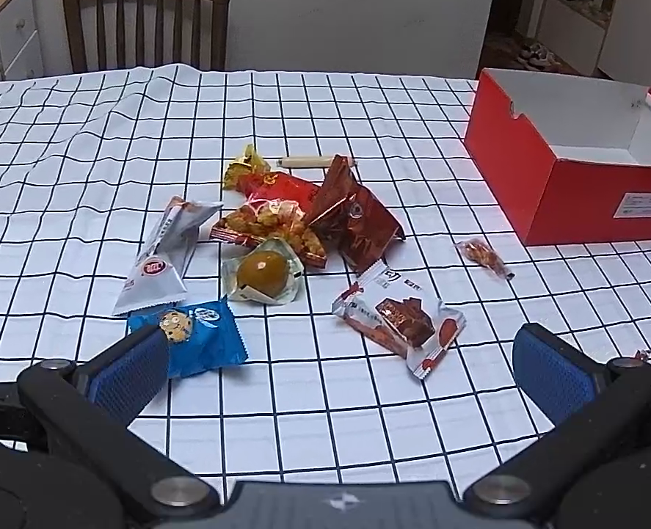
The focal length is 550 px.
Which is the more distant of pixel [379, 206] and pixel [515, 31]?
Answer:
pixel [515, 31]
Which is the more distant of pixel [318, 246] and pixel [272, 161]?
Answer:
pixel [272, 161]
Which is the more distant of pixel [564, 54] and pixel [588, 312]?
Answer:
pixel [564, 54]
